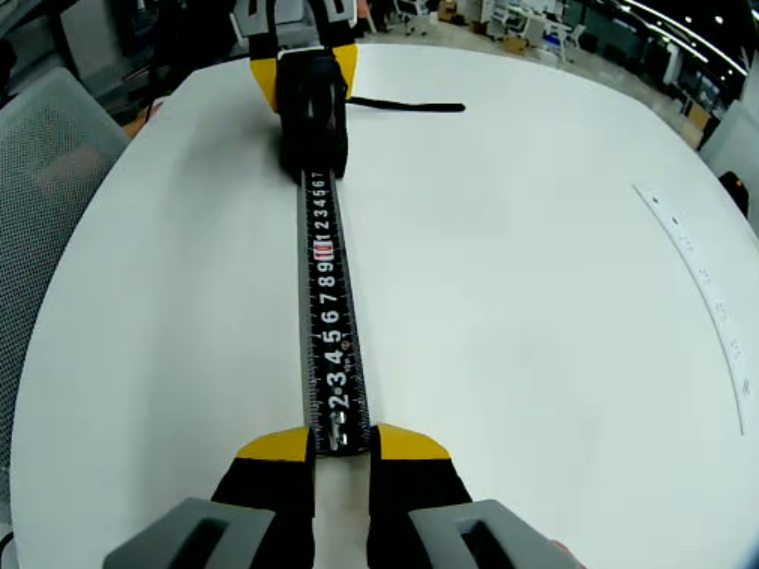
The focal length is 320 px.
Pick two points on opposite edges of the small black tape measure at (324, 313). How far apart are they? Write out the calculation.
Physical span ≈ 2.4 cm
Edges: (302, 316), (352, 310)
Span in the image = √((352 − 302)² + (316 − 310)²) = 50 px
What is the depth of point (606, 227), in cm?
20.1
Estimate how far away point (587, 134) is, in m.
0.303
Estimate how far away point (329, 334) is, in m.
0.142
